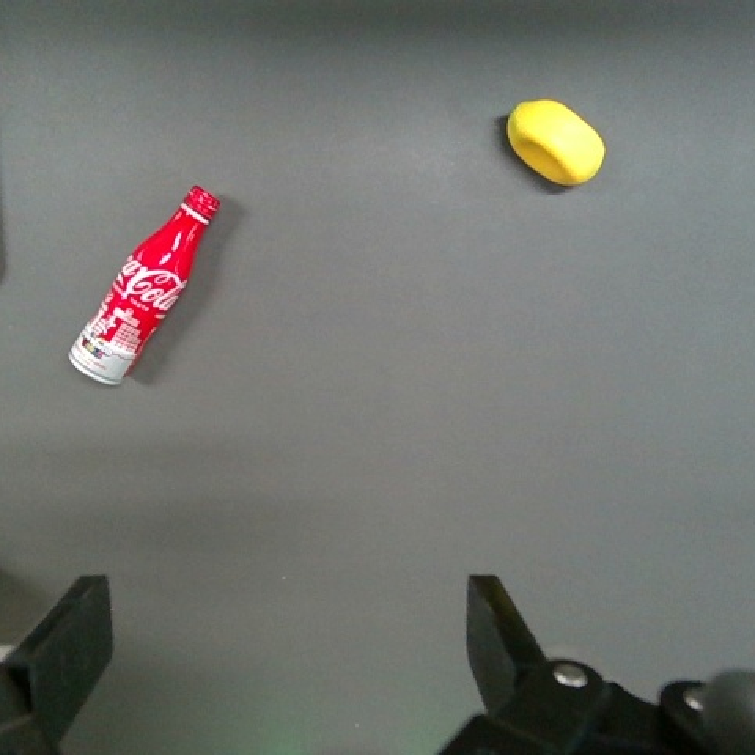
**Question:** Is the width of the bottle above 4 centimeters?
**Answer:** Yes

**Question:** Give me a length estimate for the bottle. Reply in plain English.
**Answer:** The overall length of the bottle works out to 18.6 centimeters.

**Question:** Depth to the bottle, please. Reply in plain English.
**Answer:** The bottle has a depth from the camera of 51.4 centimeters.

